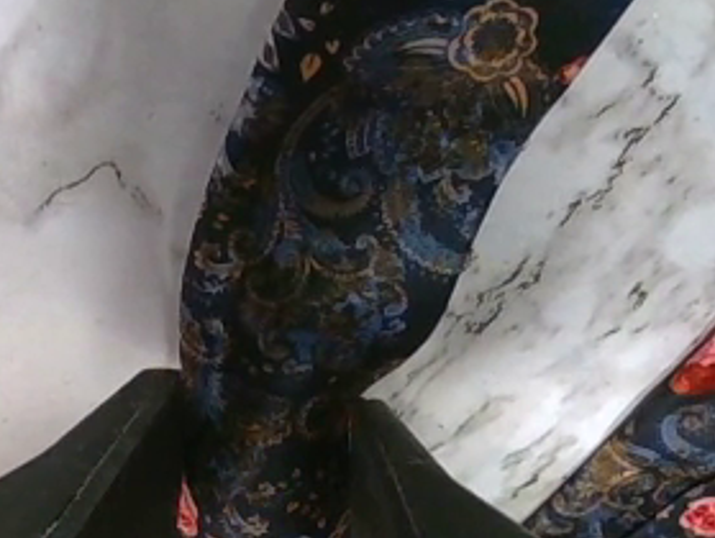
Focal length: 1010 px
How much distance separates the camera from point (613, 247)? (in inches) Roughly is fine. ~5 in
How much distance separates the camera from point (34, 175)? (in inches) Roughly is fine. ~5 in
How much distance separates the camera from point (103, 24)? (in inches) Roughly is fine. ~4 in
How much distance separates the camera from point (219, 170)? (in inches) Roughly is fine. ~5 in
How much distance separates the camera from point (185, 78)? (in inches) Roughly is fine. ~5 in
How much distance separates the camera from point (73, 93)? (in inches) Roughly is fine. ~5 in
